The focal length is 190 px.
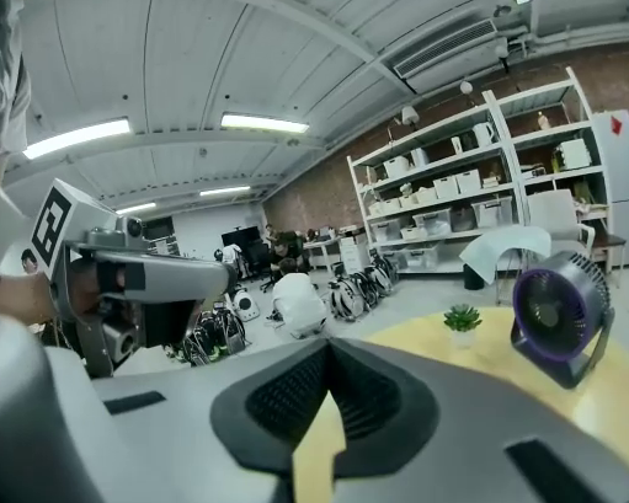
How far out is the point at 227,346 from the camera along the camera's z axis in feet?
5.653

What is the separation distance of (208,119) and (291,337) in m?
2.942

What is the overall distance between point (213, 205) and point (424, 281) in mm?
5479

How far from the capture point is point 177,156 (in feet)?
8.490

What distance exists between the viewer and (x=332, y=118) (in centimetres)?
278.1

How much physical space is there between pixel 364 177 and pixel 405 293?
1992 millimetres

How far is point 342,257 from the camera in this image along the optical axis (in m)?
3.358

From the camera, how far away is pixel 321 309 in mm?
1699

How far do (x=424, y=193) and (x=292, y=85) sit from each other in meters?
2.113

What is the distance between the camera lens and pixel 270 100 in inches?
79.42

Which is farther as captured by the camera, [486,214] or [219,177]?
[219,177]

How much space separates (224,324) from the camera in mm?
1775

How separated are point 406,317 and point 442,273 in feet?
3.615

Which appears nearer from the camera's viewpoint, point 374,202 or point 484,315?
point 484,315

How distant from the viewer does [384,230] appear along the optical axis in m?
2.489

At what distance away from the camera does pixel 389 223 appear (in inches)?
94.15

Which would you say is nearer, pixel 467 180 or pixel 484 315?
pixel 484 315

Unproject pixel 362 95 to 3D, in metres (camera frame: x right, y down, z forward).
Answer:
(0.685, -2.351, 2.219)

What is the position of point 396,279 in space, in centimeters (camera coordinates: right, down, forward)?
(117.5, 41.2, 249.0)

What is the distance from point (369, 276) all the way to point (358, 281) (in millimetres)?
189

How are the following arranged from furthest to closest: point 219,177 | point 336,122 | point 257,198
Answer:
point 257,198 > point 219,177 > point 336,122

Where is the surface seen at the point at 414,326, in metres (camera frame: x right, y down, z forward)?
(0.253, 0.195, 0.420)

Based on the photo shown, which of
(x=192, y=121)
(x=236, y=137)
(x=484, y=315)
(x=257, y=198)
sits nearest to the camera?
(x=484, y=315)
